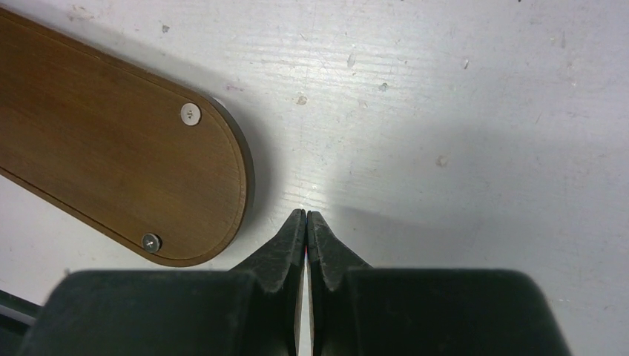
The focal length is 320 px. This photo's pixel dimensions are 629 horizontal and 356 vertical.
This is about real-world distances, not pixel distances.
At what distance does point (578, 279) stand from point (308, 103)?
0.514 feet

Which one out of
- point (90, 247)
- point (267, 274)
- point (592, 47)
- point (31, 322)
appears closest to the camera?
point (267, 274)

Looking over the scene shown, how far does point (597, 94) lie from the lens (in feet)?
0.450

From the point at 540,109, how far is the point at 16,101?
296 millimetres

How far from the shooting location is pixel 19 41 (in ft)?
0.639

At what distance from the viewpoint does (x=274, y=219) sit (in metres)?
0.188

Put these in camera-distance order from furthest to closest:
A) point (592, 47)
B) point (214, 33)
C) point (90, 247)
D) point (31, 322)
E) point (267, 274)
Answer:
1. point (31, 322)
2. point (90, 247)
3. point (214, 33)
4. point (592, 47)
5. point (267, 274)

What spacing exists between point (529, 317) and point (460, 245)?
0.472 feet

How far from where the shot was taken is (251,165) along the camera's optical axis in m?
0.176

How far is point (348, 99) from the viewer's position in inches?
6.53

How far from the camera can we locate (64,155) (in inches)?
7.65

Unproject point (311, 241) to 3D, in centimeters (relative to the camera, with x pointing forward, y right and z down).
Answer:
(10.5, 0.0, 2.1)

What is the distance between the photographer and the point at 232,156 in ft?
0.535

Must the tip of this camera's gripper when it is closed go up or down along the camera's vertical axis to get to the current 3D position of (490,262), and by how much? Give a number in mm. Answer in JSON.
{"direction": "down", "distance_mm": 24}

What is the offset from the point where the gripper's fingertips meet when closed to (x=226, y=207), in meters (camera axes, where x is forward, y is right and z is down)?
(0.018, -0.042, -0.003)

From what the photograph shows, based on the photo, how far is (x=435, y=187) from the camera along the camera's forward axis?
0.161m

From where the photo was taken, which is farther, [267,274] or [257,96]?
[257,96]

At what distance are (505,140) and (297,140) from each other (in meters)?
0.103

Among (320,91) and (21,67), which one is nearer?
(320,91)

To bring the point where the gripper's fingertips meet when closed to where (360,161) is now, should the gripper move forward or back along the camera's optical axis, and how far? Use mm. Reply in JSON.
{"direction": "forward", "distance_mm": 20}

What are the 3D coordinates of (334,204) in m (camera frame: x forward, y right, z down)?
(0.177, 0.012, 0.015)

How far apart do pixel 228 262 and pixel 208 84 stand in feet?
0.355

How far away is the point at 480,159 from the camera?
154 millimetres

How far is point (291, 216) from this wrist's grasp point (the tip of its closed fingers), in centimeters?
1.7

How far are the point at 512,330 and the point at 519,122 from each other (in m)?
0.145

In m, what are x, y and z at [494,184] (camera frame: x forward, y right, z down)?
(0.154, 0.088, 0.003)

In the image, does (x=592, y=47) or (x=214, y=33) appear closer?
(x=592, y=47)
